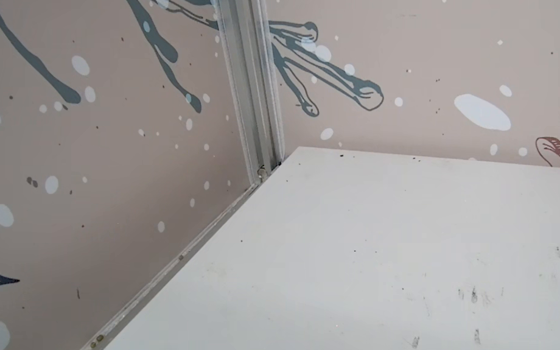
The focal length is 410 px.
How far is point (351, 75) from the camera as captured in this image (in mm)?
495

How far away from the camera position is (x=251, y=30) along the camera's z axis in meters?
0.512

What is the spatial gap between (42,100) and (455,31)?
1.229 ft

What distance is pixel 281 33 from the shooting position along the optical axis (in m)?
0.514

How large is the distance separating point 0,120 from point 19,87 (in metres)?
0.025

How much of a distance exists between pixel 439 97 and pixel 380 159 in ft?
0.303

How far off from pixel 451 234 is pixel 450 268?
0.046 metres

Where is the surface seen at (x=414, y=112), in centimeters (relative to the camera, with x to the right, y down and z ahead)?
(16.0, -6.7, 47.5)

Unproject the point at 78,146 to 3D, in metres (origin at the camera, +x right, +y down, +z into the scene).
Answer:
(-0.154, -0.018, 0.358)

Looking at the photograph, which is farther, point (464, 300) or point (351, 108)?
point (351, 108)

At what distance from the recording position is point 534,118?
41.7 centimetres

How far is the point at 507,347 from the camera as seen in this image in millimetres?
229

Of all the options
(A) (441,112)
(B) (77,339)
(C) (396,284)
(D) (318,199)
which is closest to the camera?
(C) (396,284)

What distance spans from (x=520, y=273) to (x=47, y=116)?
367mm

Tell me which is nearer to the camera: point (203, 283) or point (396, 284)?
point (396, 284)

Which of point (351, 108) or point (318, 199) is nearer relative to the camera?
point (318, 199)

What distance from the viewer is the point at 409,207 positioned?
0.383 metres

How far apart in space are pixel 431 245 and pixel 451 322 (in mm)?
84

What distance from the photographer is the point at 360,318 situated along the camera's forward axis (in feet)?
0.895

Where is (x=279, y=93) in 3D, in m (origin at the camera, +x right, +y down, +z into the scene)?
(0.004, -0.093, 0.545)

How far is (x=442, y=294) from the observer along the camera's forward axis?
10.91 inches

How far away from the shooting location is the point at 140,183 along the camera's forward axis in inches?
16.30

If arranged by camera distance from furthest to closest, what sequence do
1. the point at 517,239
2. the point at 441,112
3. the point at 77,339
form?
the point at 441,112
the point at 77,339
the point at 517,239
